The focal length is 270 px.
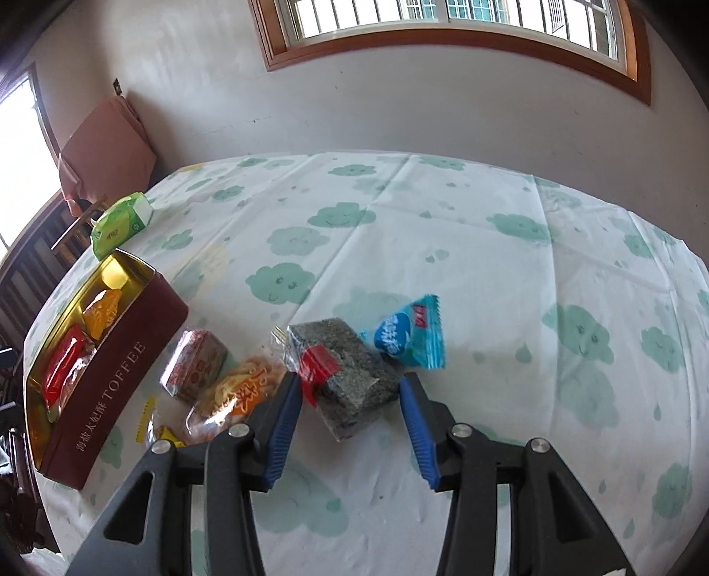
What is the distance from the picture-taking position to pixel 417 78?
2.249 ft

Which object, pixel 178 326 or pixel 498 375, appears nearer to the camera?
pixel 498 375

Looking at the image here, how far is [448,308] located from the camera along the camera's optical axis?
0.175 m

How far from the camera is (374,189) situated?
0.292 metres

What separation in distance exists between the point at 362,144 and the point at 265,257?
99.2 cm

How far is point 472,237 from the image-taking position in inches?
8.48

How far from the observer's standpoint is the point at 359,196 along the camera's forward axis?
0.938 feet

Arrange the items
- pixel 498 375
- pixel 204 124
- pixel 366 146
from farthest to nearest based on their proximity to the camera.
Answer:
pixel 204 124 → pixel 366 146 → pixel 498 375

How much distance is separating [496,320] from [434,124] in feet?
3.125

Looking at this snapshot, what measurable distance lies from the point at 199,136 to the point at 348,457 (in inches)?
76.88

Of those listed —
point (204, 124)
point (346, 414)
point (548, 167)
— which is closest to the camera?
point (346, 414)

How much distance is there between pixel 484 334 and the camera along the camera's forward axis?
0.517 ft

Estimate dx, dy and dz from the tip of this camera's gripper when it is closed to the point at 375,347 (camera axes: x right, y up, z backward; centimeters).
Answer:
(1.3, 1.5, -1.4)

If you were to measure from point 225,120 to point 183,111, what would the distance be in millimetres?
455

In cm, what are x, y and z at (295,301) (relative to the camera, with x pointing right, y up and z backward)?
(-4.0, 0.4, -20.2)

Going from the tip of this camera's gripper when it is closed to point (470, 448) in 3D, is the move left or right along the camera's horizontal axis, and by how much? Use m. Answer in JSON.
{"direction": "right", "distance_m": 0.035}

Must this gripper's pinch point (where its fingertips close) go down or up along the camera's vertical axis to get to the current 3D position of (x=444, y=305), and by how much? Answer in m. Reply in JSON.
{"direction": "up", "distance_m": 0.037}

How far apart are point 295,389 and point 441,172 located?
1.034 feet

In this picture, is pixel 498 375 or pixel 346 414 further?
pixel 498 375

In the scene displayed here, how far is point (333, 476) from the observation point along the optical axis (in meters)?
0.121

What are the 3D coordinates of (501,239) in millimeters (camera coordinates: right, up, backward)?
(135, 59, -208)

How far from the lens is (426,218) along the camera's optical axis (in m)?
0.241

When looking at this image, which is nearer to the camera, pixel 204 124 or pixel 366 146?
pixel 366 146

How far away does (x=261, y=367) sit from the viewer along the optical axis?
0.150m

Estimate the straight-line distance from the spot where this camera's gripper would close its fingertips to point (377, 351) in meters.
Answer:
0.022

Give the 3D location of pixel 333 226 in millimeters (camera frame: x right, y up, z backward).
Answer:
(-15, 78, -257)

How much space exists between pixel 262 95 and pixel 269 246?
48.83 inches
